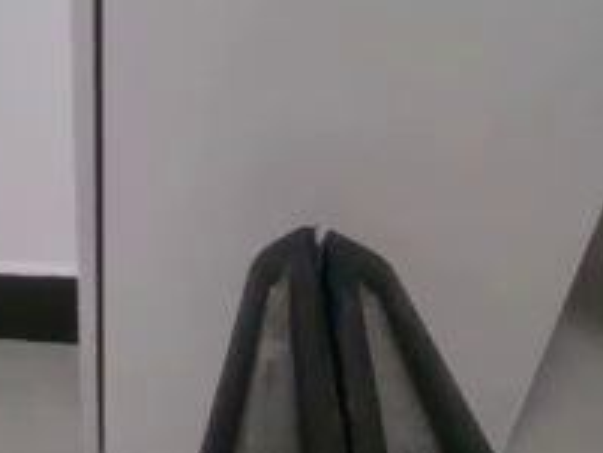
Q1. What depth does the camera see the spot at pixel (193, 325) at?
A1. approximately 484 mm

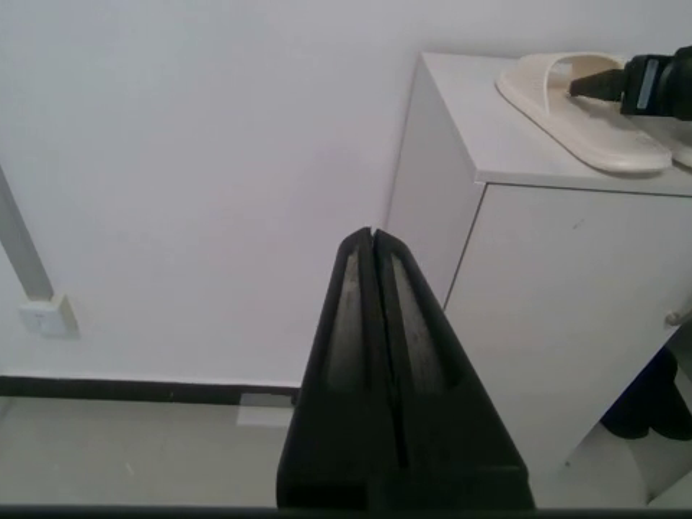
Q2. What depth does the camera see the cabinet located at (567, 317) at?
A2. approximately 420 mm

